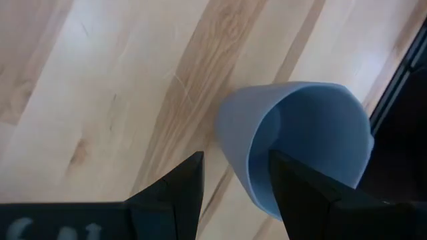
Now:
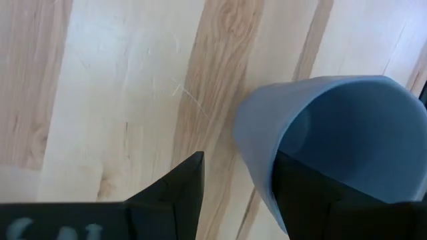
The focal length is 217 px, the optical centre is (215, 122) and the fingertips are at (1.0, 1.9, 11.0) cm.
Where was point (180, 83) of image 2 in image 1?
[172, 69]
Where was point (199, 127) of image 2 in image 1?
[182, 112]
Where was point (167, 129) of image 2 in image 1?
[152, 108]
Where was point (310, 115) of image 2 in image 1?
[280, 113]
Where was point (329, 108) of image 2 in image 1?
[299, 107]
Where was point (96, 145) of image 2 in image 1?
[80, 111]
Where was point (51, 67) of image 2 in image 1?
[51, 27]
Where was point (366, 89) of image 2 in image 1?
[325, 93]
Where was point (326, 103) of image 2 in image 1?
[294, 102]
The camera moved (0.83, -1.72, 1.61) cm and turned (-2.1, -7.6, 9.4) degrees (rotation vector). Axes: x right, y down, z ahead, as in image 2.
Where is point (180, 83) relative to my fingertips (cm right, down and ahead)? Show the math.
In image 1: (172, 69)
Lens distortion: small
Without the rotation = (172, 69) rotated by (2.1, 7.6, -9.4) degrees = (192, 67)
Disparity in y = 67 - 83 = -16 px
Pixels from centre = 67 - 122 = -55 px
Depth = (focal length * move down - pixels from centre * move ahead) / disparity = (217 * (-1.72) - (-55) * 1.61) / (-16) = (-373.24 - (-88.55)) / (-16) = -284.69 / (-16) = 17.8 cm
Right of the camera = (x - centre x) * depth / focal length = (180 - 215) * 17.8 / 217 = -2.9 cm
Down from the camera = (y - centre y) * depth / focal length = (83 - 122) * 17.8 / 217 = -3.2 cm
Offset = (right, down, depth) - fingertips = (-2.9, -3.2, 17.8) - (1.0, 1.9, 11.0) = (-3.9, -5.1, 6.8) cm
Between the fingers? no
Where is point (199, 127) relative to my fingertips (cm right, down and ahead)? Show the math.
In image 1: (182, 112)
Lens distortion: small
Without the rotation = (182, 112) rotated by (2.1, 7.6, -9.4) degrees = (209, 107)
Disparity in y = 107 - 127 = -20 px
Pixels from centre = 107 - 122 = -15 px
Depth = (focal length * move down - pixels from centre * move ahead) / disparity = (217 * (-1.72) - (-15) * 1.61) / (-20) = (-373.24 - (-24.15)) / (-20) = -349.09 / (-20) = 17.5 cm
Right of the camera = (x - centre x) * depth / focal length = (199 - 215) * 17.5 / 217 = -1.3 cm
Down from the camera = (y - centre y) * depth / focal length = (127 - 122) * 17.5 / 217 = 0.4 cm
Offset = (right, down, depth) - fingertips = (-1.3, 0.4, 17.5) - (1.0, 1.9, 11.0) = (-2.3, -1.5, 6.5) cm
Between the fingers? no
